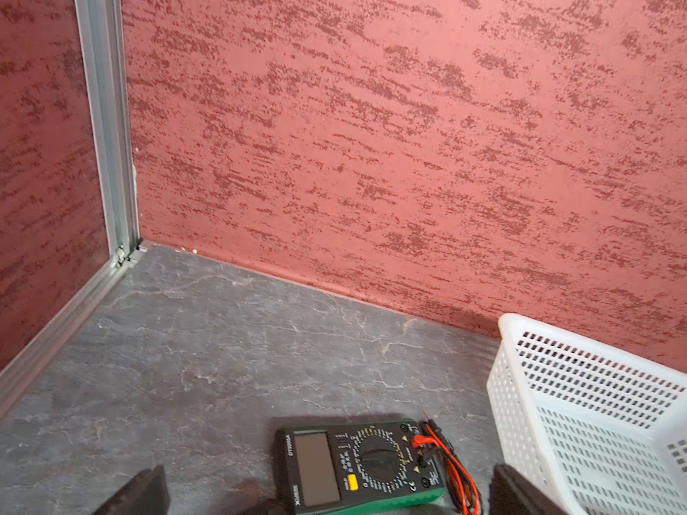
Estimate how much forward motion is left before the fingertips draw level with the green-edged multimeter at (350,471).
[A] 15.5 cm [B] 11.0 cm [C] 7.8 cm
[A]
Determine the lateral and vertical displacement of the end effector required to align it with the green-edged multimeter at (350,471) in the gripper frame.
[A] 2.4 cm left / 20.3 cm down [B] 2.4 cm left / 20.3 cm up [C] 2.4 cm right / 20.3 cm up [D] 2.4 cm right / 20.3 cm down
[D]
